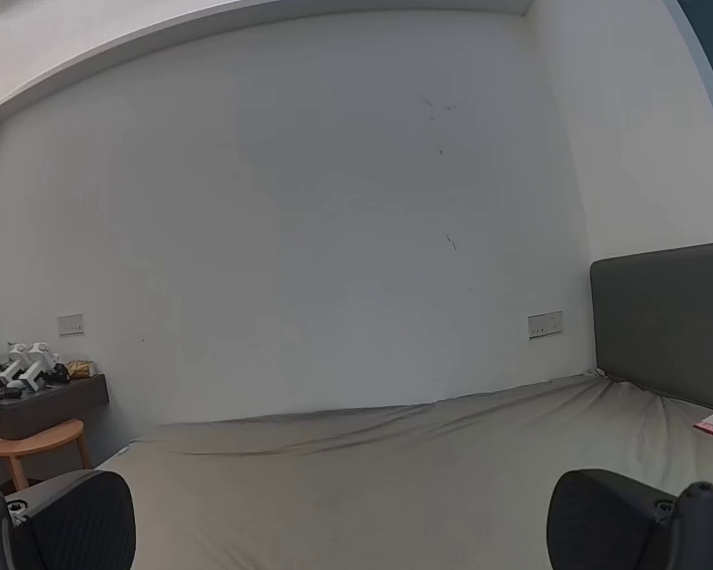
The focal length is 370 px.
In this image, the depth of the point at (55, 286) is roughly 143.9 centimetres.
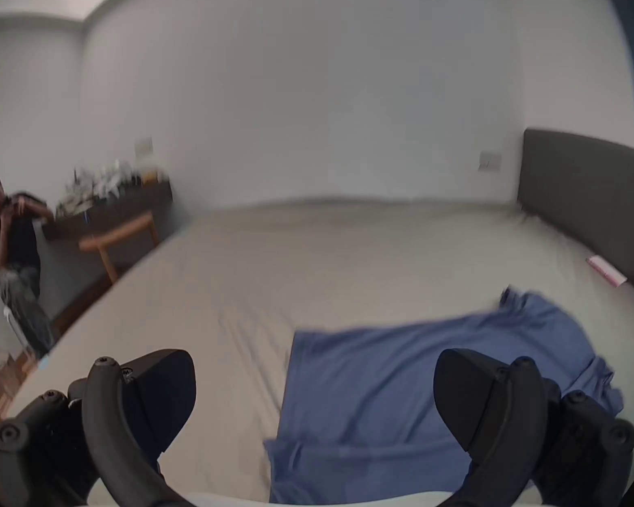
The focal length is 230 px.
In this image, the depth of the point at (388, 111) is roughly 102.0 centimetres.
